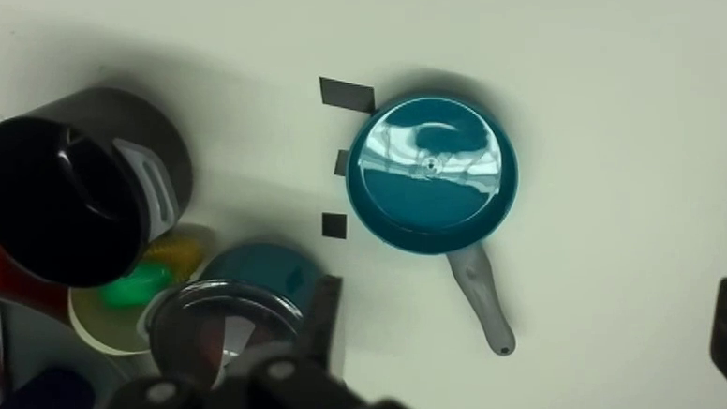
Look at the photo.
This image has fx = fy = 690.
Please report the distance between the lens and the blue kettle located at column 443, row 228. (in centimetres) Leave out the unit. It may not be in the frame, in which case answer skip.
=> skip
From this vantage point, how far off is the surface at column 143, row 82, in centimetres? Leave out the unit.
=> 47.4
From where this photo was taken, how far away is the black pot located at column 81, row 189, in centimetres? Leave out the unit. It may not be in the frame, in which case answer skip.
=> 49.7
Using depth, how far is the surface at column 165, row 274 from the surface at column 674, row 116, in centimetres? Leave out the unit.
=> 36.4
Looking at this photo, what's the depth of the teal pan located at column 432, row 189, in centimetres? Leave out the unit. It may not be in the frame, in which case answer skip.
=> 47.8
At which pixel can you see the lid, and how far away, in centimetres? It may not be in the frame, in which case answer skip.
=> column 222, row 323, 43.8 centimetres
